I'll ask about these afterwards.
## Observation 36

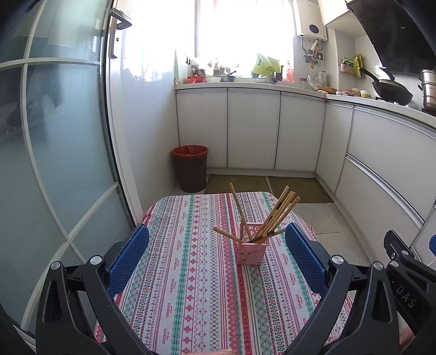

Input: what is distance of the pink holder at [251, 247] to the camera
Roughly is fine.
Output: 38cm.
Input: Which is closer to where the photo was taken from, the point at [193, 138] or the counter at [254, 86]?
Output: The counter at [254, 86].
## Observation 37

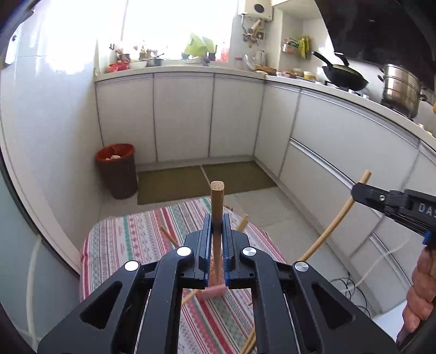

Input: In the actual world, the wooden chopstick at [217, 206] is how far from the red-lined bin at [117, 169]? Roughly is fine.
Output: 95cm.
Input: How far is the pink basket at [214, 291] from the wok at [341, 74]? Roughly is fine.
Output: 116cm.
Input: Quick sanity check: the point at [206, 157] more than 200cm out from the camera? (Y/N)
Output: N.
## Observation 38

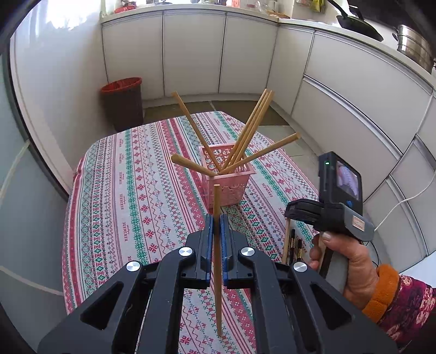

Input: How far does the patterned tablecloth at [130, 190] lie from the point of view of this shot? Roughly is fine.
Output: 34cm.
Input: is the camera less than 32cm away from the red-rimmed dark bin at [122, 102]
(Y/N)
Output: N.
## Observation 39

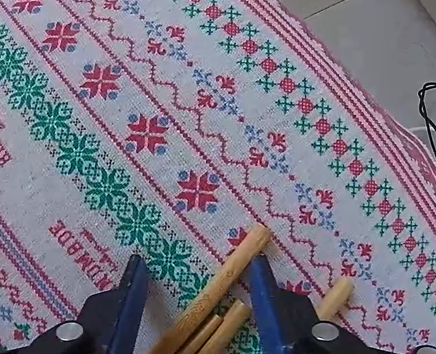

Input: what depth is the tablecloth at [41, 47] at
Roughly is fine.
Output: 13cm.
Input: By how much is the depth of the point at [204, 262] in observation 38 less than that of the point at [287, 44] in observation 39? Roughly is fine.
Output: 7cm.
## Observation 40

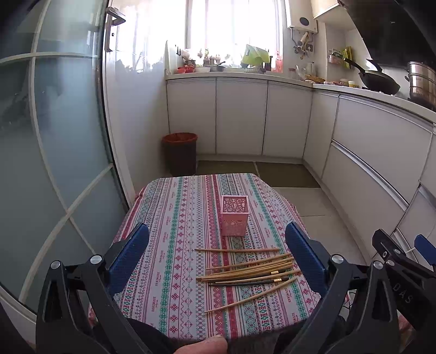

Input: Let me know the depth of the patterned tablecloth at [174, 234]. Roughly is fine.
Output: 48cm.
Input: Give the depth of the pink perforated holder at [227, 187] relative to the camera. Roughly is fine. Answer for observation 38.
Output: 28cm.
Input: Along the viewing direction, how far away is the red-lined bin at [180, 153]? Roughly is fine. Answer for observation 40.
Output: 117cm.
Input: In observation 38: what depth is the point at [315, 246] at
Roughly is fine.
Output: 18cm.
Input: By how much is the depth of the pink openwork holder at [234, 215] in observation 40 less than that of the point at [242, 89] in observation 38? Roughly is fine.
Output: 77cm.
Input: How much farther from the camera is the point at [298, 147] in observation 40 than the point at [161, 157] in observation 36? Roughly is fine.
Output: 36cm.
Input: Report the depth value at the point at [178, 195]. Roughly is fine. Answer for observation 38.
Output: 34cm.
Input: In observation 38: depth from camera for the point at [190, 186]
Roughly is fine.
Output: 36cm.
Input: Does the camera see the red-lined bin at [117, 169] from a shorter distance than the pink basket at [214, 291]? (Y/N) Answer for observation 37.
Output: N.
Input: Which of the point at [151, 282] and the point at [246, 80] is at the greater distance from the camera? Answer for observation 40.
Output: The point at [246, 80].
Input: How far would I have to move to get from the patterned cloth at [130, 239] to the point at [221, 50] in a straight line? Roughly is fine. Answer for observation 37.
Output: 176cm.
